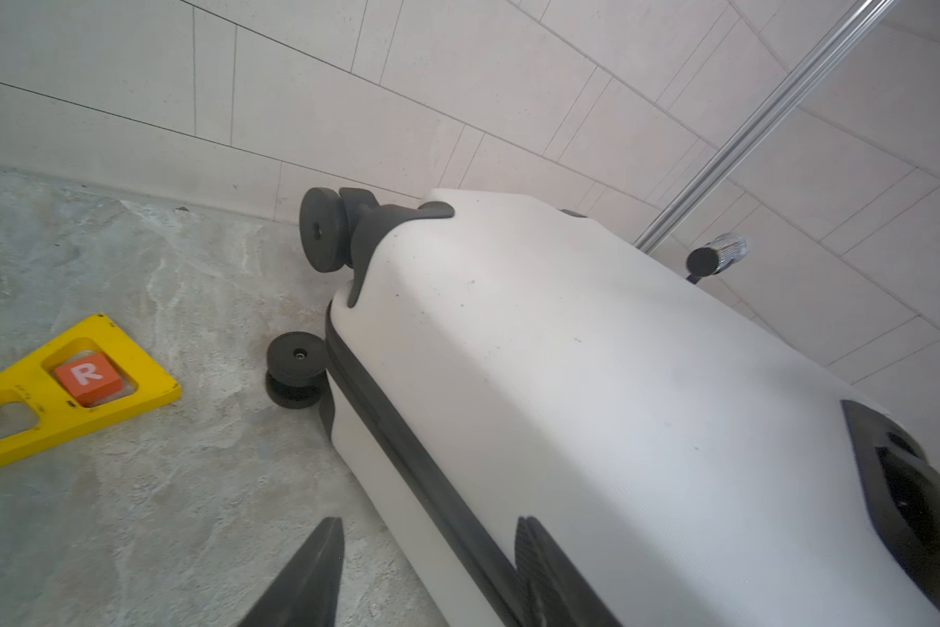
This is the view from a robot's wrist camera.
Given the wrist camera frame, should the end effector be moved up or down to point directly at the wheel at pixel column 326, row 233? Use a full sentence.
In the wrist camera frame, the gripper points at the wheel at pixel column 326, row 233 by going up.
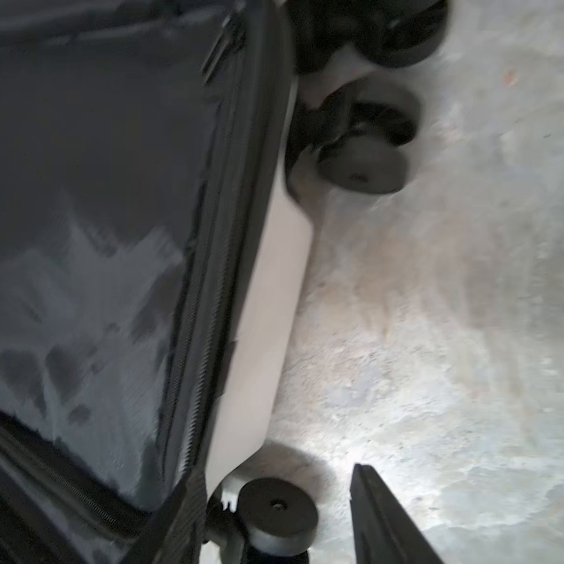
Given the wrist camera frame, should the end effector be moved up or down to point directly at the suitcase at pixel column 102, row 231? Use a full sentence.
In the wrist camera frame, the gripper points at the suitcase by going up.
